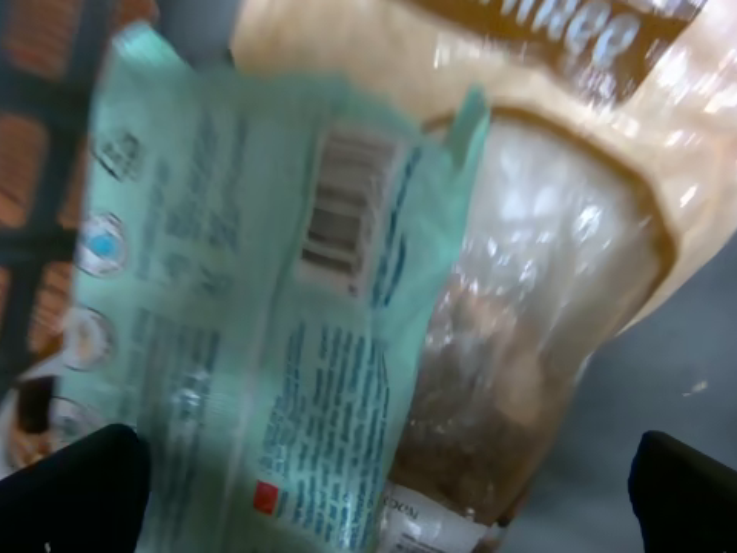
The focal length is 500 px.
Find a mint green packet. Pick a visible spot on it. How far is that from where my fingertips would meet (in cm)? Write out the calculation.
Where the fingertips would meet: pixel (378, 454), depth ≈ 9.5 cm
Mint green packet: pixel (271, 232), depth ≈ 8.9 cm
Ahead = object depth − fingertip depth = 8.9 − 9.5 = -0.6 cm
Right of the fingertips ≈ -1.9 cm
Down from the fingertips ≈ -4.2 cm
Straight-line distance = √(ahead² + right² + down²) = √((-0.6)² + (-1.9)² + (-4.2)²) = 4.6 cm
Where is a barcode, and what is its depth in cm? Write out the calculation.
Pixel: (360, 154)
Edges: (327, 280), (365, 132)
Span in pixels = √((365 − 327)² + (280 − 132)²) = 153 px
Real span ≈ 2.6 cm
Distance = focal length × real span / span in pixels = 500 × 2.6 / 153 = 8.5 cm
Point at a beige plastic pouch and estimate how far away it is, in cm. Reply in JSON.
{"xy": [670, 100], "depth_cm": 11.5}
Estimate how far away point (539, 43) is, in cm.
11.4
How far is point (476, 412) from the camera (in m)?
0.116
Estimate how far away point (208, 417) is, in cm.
9.2
